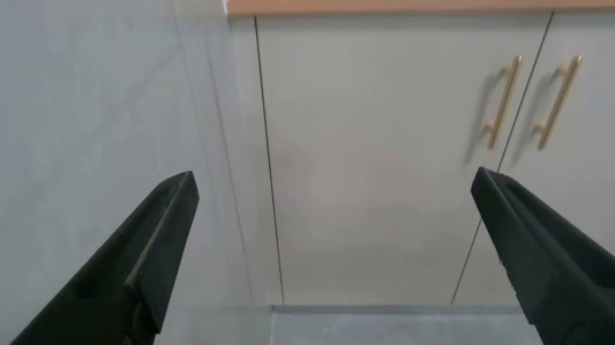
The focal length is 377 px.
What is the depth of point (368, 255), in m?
0.767
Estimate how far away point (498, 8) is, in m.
0.467
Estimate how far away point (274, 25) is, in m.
0.487
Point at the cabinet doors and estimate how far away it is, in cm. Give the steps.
Pixel: (404, 148)
Edge pixels: (271, 161), (497, 159)
Span in the image = sqrt((497 - 271)^2 + (161 - 159)^2) = 226 px
Actual span ≈ 37.9 cm
Distance from the camera = focal length * actual span / span in the image = 377 * 37.9 / 226 = 63.2 cm
